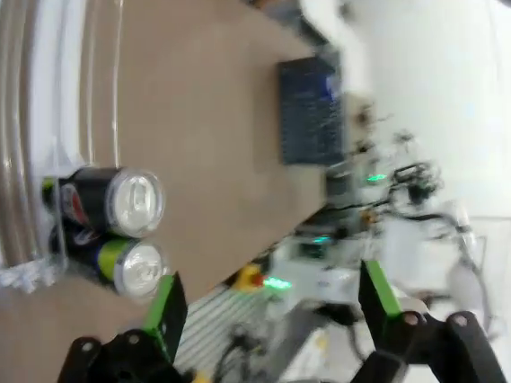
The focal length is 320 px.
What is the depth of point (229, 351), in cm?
88.1
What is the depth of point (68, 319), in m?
0.320
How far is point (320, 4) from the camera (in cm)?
118.7
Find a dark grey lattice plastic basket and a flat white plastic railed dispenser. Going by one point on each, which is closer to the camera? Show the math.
Dark grey lattice plastic basket: pixel (311, 113), depth ≈ 81.0 cm
Flat white plastic railed dispenser: pixel (56, 86), depth ≈ 29.8 cm
Depths: 29.8 < 81.0
Closer: flat white plastic railed dispenser
